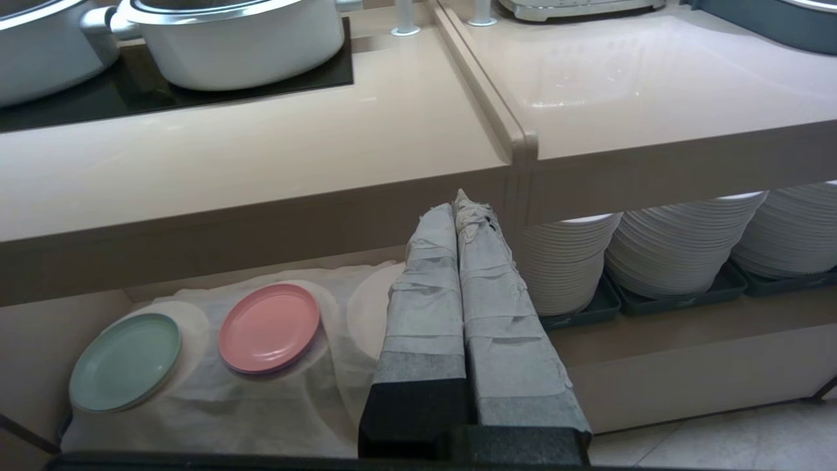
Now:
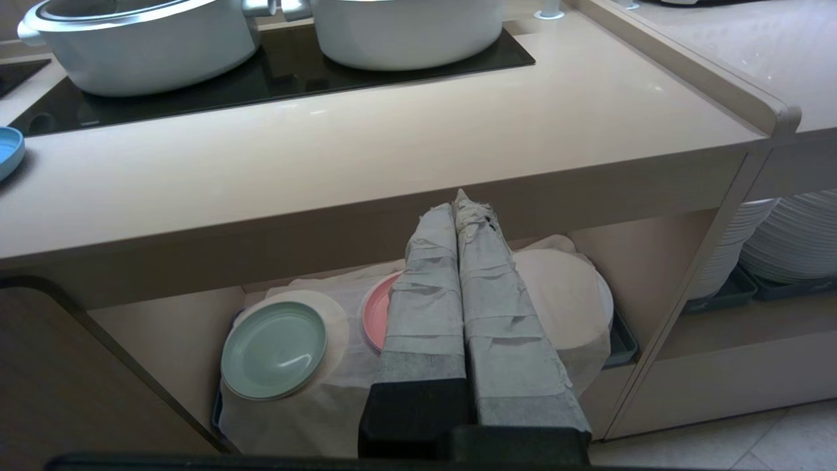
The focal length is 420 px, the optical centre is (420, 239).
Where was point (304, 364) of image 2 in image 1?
[154, 376]
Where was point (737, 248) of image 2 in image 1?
[595, 264]
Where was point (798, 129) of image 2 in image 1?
[540, 157]
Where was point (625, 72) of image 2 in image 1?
[428, 93]
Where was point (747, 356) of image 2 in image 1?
[611, 372]
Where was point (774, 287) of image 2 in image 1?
[641, 302]
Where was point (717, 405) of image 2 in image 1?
[603, 418]
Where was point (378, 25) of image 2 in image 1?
[185, 47]
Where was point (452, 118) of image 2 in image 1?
[235, 141]
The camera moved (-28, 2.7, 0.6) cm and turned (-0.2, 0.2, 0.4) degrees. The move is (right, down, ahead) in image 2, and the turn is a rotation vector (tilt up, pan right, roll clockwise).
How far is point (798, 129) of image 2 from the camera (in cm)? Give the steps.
In image 1: (540, 157)
Lens distortion: small
Without the rotation = (540, 157) rotated by (0.2, -0.2, -0.4) degrees = (538, 155)
Parallax in x = 538 − 798 = -260 px
Pixels from centre = 538 − 420 = 118 px
Depth = (focal length × move right − pixels from centre × move ahead) / parallax = (420 × (-28) − 118 × 0.6) / (-260) = (-11760 − 70.8) / (-260) = -11830.8 / (-260) = 45.5 cm
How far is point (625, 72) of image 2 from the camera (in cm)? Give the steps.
In image 1: (428, 93)
Lens distortion: small
Without the rotation = (428, 93) rotated by (0.2, -0.2, -0.4) degrees = (426, 91)
Parallax in x = 426 − 625 = -199 px
Pixels from centre = 426 − 420 = 6 px
Depth = (focal length × move right − pixels from centre × move ahead) / parallax = (420 × (-28) − 6 × 0.6) / (-199) = (-11760 − 3.6) / (-199) = -11763.6 / (-199) = 59.1 cm
